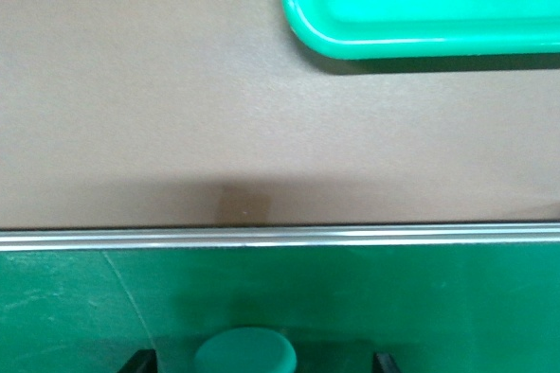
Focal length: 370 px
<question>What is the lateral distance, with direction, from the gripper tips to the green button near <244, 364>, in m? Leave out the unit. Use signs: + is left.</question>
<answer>0.007</answer>
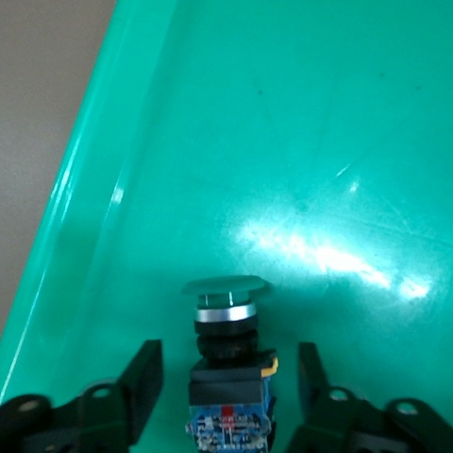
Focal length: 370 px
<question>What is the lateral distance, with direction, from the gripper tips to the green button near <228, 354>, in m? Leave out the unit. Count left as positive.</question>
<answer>0.001</answer>
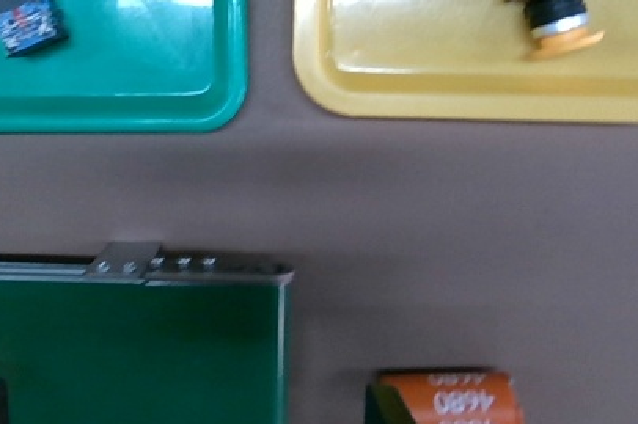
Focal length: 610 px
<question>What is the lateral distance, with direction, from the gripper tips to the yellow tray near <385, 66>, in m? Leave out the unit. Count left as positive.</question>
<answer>-0.106</answer>
